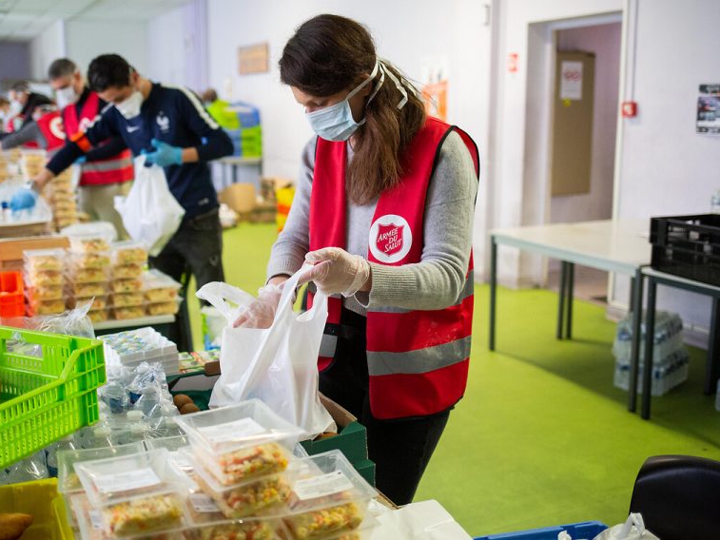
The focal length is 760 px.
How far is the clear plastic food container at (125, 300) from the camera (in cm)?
300.8
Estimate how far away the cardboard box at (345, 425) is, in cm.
145.8
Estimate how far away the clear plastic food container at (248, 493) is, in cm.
105.7
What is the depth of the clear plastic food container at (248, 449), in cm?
111.5
